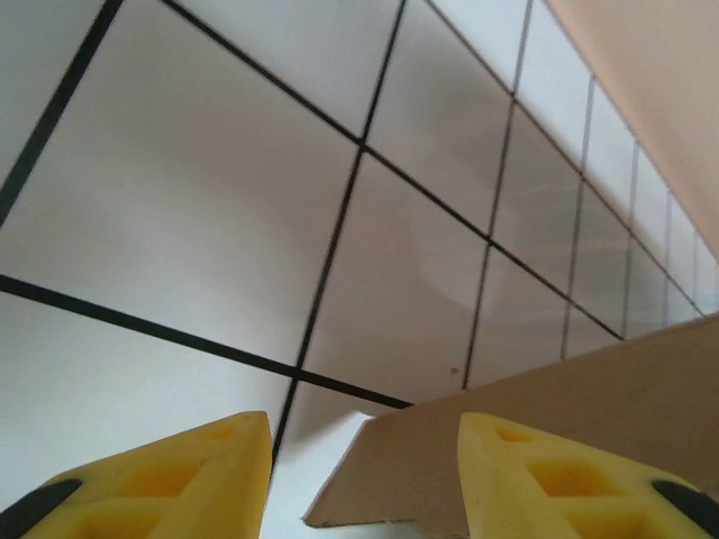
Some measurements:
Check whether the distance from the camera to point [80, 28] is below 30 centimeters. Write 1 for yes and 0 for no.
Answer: 1
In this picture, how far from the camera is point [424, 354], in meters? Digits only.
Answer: 0.209
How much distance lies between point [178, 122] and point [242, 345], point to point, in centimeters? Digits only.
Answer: 7.6
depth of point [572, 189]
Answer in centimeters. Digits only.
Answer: 32.4
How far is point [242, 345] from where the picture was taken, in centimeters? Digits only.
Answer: 15.1
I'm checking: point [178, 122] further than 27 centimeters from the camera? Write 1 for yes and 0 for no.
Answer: 0
